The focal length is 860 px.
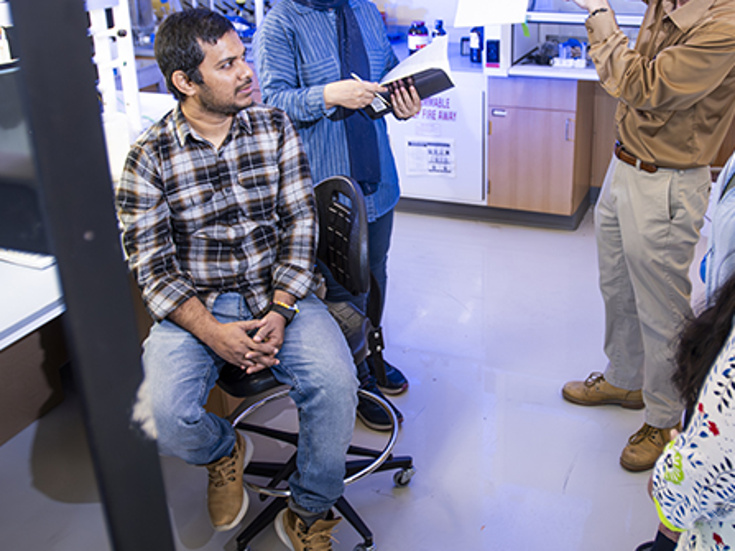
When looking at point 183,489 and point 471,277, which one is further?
point 471,277

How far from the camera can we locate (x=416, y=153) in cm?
437

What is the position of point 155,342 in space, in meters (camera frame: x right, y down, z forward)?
(-0.52, 0.16, 2.06)

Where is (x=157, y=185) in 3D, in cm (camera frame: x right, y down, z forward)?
(-52, -22, 208)

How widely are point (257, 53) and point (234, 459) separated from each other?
123cm

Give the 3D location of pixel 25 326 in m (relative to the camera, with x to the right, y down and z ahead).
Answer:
(-0.79, 0.12, 1.92)

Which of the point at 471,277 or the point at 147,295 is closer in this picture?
the point at 147,295

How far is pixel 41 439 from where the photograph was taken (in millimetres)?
2780

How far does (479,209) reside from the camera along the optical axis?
4.48 meters

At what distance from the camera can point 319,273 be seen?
2326 mm

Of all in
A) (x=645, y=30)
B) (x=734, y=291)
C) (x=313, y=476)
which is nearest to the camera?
(x=734, y=291)

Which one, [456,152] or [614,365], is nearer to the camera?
[614,365]

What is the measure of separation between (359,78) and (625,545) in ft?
4.98

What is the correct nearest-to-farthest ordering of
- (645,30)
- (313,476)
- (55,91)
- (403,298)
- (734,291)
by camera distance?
(55,91) < (734,291) < (313,476) < (645,30) < (403,298)

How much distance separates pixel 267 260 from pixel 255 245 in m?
0.05

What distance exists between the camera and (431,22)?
15.4 feet

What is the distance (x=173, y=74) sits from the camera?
2.10 meters

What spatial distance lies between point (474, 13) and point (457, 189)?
1848 mm

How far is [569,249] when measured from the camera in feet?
13.5

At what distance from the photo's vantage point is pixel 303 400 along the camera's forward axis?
6.73ft

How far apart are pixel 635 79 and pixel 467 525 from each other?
1.25m

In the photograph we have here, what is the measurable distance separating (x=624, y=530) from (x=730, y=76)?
1214 millimetres

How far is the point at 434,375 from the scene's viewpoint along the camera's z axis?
310 centimetres
